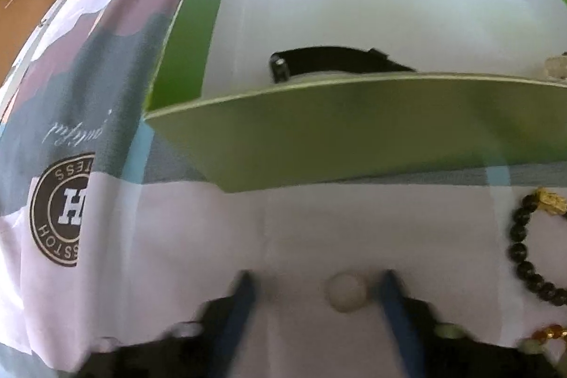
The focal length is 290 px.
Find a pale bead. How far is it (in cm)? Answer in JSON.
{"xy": [345, 292], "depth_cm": 12.2}
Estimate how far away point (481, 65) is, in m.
0.151
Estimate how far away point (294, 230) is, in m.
0.132
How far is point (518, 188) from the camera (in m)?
0.128
